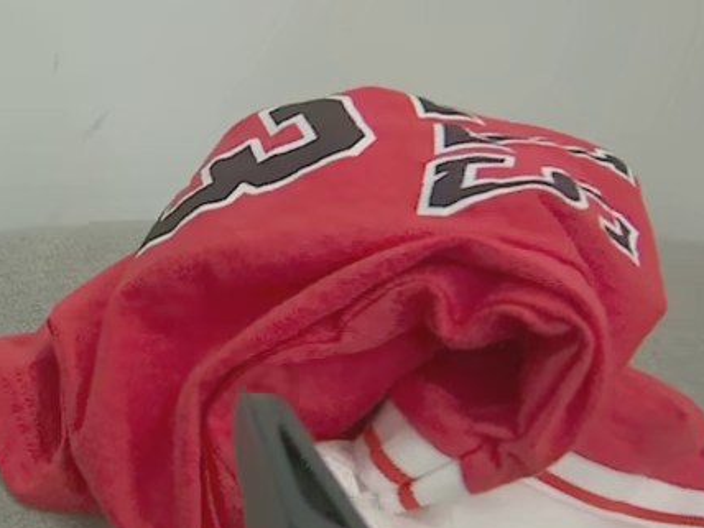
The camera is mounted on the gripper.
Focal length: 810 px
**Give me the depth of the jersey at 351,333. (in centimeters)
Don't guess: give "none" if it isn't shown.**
Estimated at 18.1 cm.

